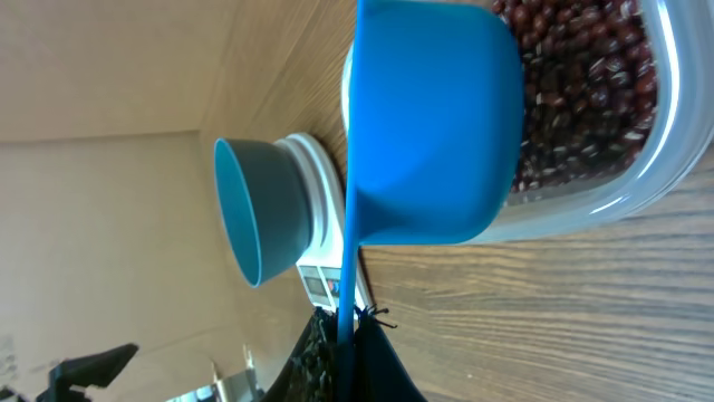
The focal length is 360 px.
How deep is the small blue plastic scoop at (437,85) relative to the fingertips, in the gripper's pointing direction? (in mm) 33 mm
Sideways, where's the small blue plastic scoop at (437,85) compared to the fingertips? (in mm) 23 mm right
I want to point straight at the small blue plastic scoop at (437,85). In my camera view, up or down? Up
